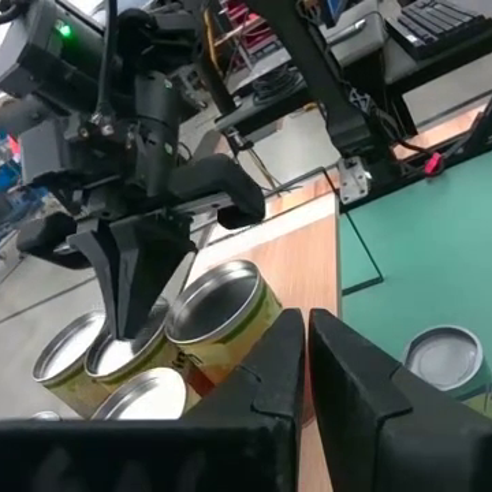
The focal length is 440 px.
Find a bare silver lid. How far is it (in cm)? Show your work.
Pixel: (444, 350)
Endpoints: (417, 336), (474, 374)
Span in the image = √((474 - 417)² + (374 - 336)²) = 69 px
True span ≈ 5.5 cm
Depth = focal length × true span / span in the image = 440 × 5.5 / 69 = 35.1 cm
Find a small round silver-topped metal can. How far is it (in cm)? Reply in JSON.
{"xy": [156, 397], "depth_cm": 22.2}
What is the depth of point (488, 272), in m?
0.496
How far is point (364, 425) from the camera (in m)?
0.063
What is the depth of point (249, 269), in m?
0.272
